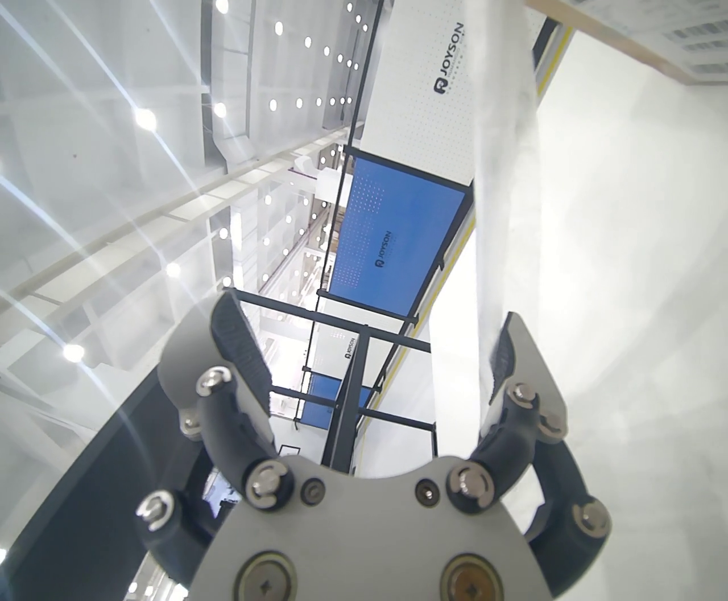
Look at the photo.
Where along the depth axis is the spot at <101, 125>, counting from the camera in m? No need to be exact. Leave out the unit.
2.9
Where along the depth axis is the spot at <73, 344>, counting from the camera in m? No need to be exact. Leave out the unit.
3.0
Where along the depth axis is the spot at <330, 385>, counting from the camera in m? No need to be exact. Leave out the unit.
3.1
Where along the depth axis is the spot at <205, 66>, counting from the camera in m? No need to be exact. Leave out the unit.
3.9
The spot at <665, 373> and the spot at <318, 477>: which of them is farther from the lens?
spot at <665, 373>
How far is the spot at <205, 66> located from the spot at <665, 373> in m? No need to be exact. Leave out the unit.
5.9
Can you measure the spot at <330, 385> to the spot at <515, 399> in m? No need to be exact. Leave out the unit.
3.2
